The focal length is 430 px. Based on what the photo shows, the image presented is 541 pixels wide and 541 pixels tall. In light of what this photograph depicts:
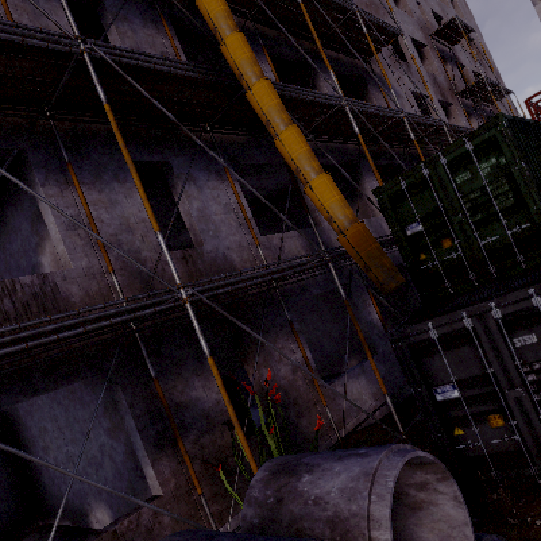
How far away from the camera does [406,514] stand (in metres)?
3.54

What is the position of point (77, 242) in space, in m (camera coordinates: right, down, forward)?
(-3.31, -0.47, 7.10)

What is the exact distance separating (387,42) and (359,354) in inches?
504

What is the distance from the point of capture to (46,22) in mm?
8596

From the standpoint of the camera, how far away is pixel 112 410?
25.0 feet

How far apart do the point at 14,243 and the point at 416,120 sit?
14.0 meters

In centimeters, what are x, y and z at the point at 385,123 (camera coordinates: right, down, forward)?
(372, -484, 1637)

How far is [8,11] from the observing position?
25.2ft

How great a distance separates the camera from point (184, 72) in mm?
8142

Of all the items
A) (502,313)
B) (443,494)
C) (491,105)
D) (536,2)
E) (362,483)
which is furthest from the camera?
(536,2)

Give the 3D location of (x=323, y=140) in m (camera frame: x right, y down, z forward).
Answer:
(1.50, -3.93, 14.69)

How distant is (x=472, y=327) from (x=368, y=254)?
5.85ft

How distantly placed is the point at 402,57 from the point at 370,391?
26.4 metres

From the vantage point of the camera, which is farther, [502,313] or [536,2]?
[536,2]

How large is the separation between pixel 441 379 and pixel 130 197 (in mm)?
6279

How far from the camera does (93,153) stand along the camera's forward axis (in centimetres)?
814

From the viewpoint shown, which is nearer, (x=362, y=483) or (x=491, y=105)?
(x=362, y=483)

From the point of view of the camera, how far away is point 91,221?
718 centimetres

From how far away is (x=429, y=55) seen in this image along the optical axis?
30397 mm

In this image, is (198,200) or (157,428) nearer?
(157,428)

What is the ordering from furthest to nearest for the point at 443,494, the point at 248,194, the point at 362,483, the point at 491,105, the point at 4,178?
1. the point at 491,105
2. the point at 248,194
3. the point at 4,178
4. the point at 443,494
5. the point at 362,483

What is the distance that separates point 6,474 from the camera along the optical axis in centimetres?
1105

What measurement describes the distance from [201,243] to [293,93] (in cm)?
425
